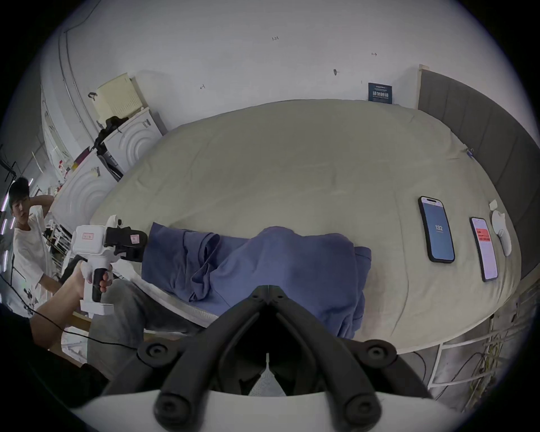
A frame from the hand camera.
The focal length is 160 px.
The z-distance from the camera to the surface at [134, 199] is 52.8 centimetres.
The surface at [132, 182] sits 66.6 centimetres from the camera.
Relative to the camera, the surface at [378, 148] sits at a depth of 37.4 centimetres.
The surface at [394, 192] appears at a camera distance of 27.9 centimetres.
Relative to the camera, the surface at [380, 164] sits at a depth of 33.5 centimetres.
